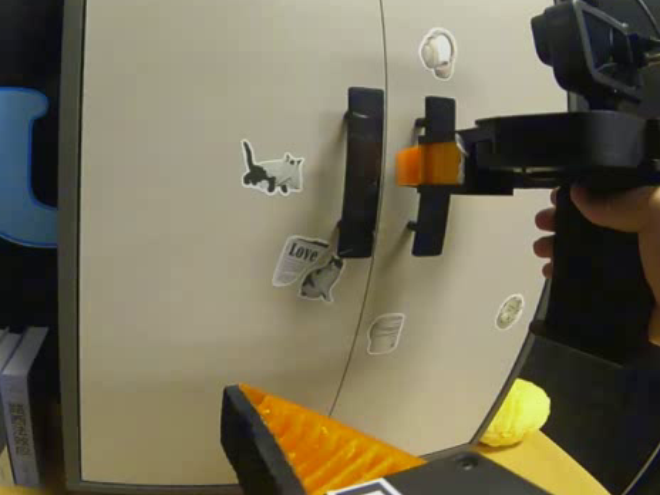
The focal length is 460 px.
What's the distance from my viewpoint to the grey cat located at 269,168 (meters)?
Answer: 0.352 meters
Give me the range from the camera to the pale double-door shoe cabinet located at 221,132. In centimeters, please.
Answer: 32.9 centimeters
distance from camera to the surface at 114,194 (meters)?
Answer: 0.312 meters
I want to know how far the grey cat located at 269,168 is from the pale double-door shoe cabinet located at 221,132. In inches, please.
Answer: 2.0 inches
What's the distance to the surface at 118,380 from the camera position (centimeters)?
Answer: 36.5 centimeters
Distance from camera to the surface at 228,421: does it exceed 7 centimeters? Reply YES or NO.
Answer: YES
